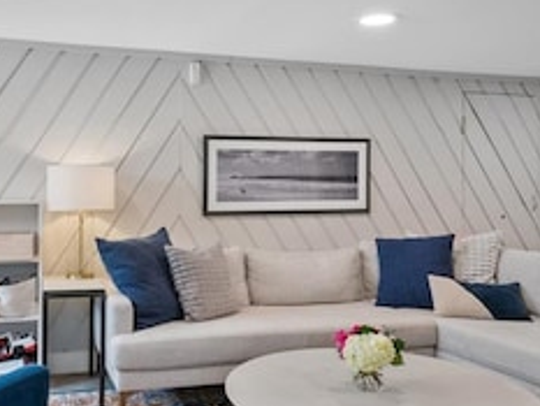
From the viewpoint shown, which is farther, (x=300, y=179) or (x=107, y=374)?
(x=300, y=179)

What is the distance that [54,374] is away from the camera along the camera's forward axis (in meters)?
3.66

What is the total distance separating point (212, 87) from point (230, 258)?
1219 mm

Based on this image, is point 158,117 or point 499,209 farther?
point 499,209

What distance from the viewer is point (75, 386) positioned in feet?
11.4

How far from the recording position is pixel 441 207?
16.0 ft

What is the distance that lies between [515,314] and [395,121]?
173cm

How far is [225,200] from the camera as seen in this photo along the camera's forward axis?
4176 millimetres

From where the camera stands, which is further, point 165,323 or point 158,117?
point 158,117

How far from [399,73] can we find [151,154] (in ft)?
6.67

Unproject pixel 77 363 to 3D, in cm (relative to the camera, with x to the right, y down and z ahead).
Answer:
(-128, 105, 374)

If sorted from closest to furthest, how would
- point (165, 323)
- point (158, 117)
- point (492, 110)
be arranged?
1. point (165, 323)
2. point (158, 117)
3. point (492, 110)

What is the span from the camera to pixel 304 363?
2.67m

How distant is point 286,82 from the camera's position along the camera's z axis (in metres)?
4.36

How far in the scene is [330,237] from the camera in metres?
4.53

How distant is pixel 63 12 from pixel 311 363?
2.11 metres

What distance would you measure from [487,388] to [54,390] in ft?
7.74

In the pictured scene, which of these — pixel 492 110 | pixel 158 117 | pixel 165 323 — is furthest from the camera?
pixel 492 110

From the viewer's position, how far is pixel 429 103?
483 centimetres

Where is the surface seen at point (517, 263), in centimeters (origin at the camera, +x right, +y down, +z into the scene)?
(149, 37, 390)

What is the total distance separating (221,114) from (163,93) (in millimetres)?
437

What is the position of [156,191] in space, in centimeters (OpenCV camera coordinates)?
(-80, -8, 397)

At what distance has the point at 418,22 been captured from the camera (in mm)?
3309
